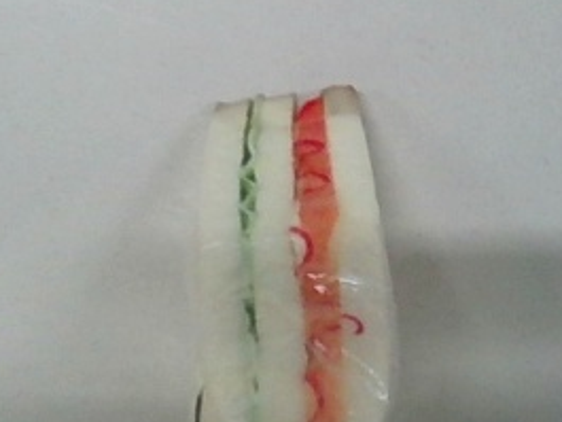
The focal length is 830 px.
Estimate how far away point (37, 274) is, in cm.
27.4
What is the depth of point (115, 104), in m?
0.267
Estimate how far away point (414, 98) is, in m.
0.264
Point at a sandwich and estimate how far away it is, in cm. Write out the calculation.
Location: (293, 374)
Edge pixels: (195, 372), (390, 374)
Apparent size = sqrt((390 - 195)**2 + (374 - 372)**2) = 195 px
True size ~ 4.9 cm
Depth = focal length * true size / apparent size = 830 * 4.9 / 195 = 20.9 cm
